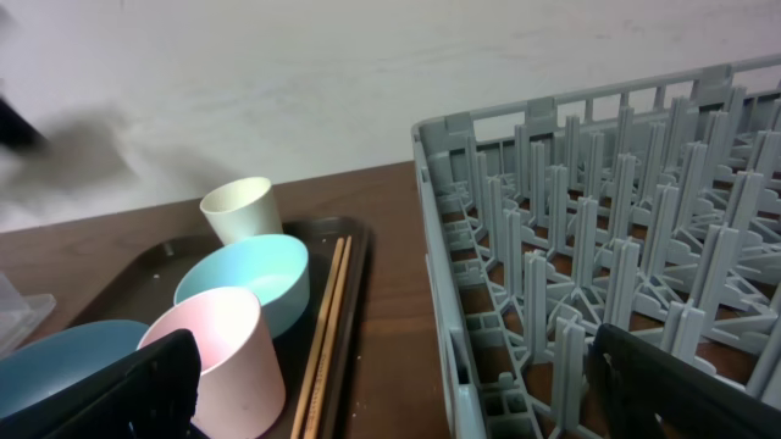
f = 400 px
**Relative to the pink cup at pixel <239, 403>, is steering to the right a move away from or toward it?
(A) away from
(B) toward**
(A) away from

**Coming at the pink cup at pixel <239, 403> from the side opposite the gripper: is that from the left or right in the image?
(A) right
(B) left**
(B) left

